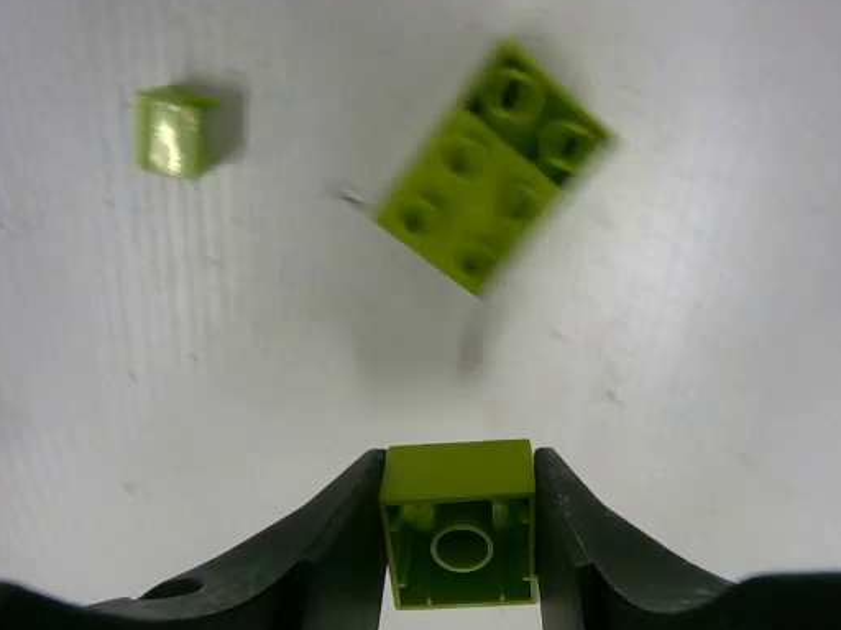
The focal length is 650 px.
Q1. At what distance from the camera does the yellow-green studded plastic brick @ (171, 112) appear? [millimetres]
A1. 135

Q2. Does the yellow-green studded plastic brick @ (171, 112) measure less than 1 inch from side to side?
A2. yes

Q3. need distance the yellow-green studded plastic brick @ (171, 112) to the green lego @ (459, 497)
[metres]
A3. 0.10

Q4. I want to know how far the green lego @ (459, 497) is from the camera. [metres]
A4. 0.12

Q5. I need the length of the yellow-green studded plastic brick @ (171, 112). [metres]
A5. 0.02

